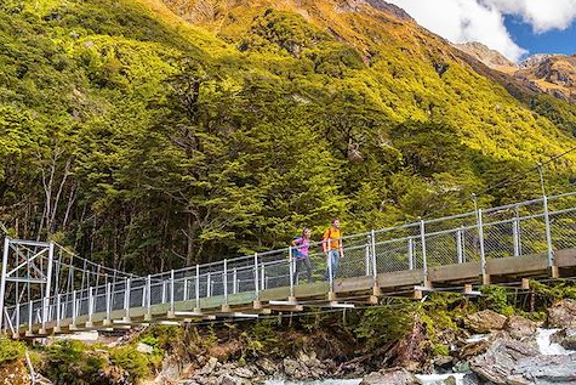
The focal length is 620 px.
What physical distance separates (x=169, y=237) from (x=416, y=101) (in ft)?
129

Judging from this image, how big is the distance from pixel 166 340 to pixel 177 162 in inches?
304

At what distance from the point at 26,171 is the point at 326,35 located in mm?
48517

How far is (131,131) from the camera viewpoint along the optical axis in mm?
30563

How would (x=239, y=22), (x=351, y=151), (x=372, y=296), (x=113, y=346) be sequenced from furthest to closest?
(x=239, y=22) > (x=351, y=151) > (x=113, y=346) > (x=372, y=296)

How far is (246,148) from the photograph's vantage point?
2802cm

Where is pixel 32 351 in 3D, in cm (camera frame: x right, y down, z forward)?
(-789, 497, 2027)

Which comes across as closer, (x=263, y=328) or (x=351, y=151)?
(x=263, y=328)

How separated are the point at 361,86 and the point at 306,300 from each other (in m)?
42.7

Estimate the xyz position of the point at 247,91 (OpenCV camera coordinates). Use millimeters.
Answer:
(-1844, -4805, 30839)

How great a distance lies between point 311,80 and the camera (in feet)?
169

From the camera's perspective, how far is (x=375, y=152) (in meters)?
35.4

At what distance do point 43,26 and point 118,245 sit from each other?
22.4 m

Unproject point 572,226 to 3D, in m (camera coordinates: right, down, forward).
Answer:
(5.43, 0.63, 11.36)

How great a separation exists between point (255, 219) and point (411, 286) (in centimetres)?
1371

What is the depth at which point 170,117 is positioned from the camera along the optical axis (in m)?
29.1

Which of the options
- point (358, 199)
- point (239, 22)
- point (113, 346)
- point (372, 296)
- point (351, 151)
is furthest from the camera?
point (239, 22)

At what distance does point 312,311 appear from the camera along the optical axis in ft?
64.8

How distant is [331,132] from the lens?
3603 cm

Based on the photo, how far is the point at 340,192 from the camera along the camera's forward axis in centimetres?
3182

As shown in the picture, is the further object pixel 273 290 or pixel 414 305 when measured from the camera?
pixel 414 305

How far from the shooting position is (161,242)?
30.1 meters
